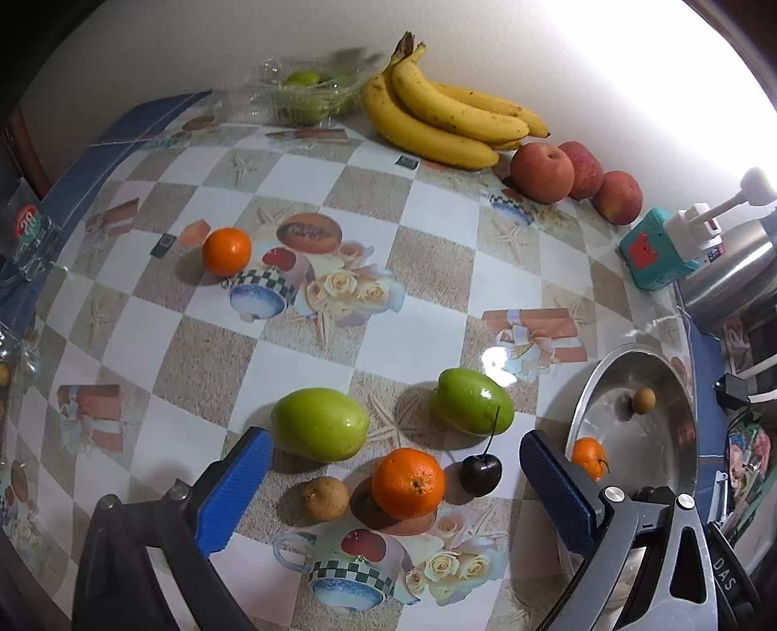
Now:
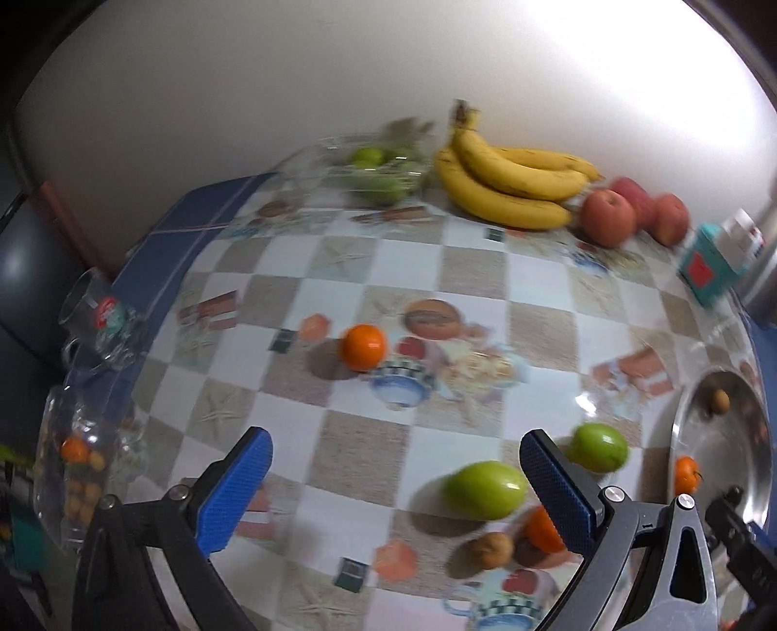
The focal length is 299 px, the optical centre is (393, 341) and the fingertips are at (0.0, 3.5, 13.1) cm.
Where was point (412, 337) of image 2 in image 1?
[283, 248]
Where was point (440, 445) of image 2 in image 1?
[283, 364]
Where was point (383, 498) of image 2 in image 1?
[217, 415]
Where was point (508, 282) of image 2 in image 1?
[406, 207]
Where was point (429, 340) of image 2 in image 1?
[299, 253]
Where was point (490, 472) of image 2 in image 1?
[321, 400]
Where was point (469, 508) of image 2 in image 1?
[295, 440]
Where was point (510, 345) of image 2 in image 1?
[388, 269]
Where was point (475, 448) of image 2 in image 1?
[320, 374]
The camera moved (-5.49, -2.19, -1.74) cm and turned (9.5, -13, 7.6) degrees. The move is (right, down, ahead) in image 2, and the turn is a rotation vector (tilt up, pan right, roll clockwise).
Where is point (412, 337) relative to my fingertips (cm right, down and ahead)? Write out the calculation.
Same point in image 1: (283, 248)
Lens distortion: too large to triangulate
Depth ≈ 24.4 cm
Right of the camera = (x - centre x) * depth / focal length = (412 - 393) * 24.4 / 299 = 1.6 cm
Down from the camera = (y - centre y) * depth / focal length = (337 - 341) * 24.4 / 299 = -0.3 cm
Offset = (right, down, depth) - fingertips = (1.6, -0.3, 24.4) - (0.0, 3.5, 13.1) = (1.6, -3.8, 11.3) cm
Would the fingertips close on that exact spot? no
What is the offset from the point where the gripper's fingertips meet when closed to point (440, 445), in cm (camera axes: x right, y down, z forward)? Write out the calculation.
Same point in image 1: (283, 364)
Lens distortion: too large to triangulate
Depth ≈ 19.8 cm
Right of the camera ≈ 3.3 cm
Down from the camera ≈ 7.3 cm
Offset = (right, down, depth) - fingertips = (3.3, 7.3, 19.8) - (0.0, 3.5, 13.1) = (3.3, 3.8, 6.7) cm
Would the fingertips close on that exact spot? no
